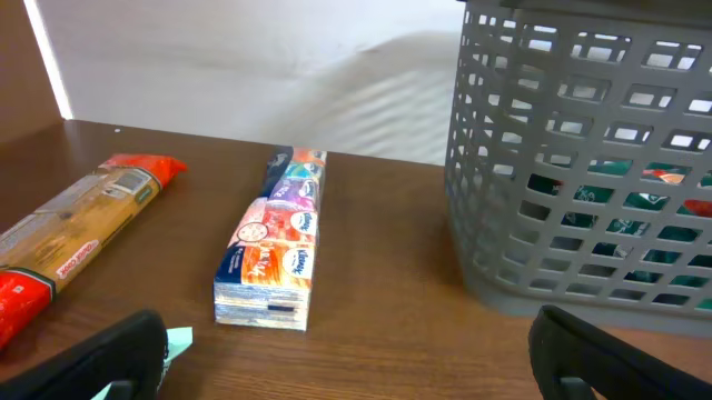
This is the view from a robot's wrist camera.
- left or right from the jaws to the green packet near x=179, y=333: Left.
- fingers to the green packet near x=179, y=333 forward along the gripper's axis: 10.6 centimeters.
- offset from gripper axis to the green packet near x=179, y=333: Left 11.8 centimeters and down 11.4 centimeters.
